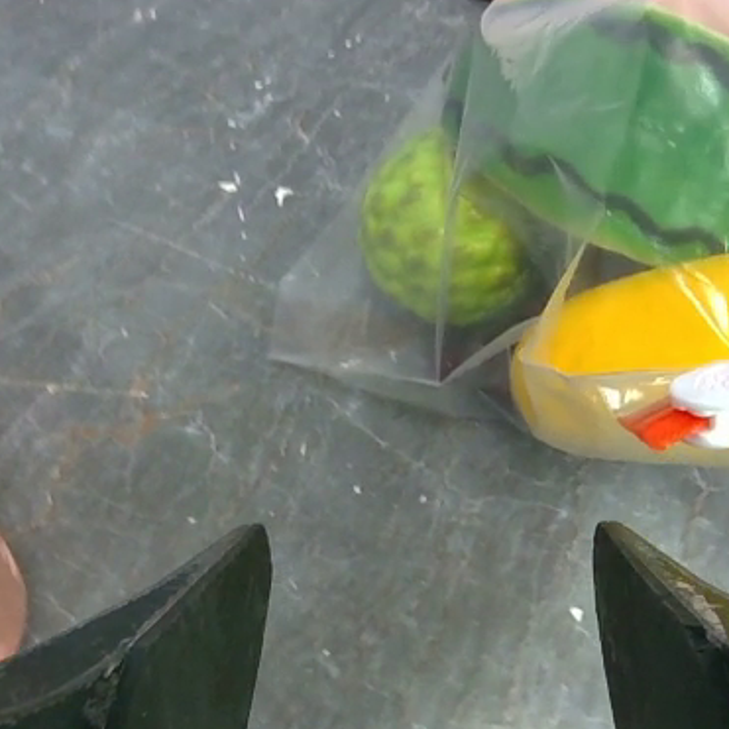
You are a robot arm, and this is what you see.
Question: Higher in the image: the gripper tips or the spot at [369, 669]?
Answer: the gripper tips

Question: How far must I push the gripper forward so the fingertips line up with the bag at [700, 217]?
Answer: about 0.112m

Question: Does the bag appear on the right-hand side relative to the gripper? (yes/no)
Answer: yes

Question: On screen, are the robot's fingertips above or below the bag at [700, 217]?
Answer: below

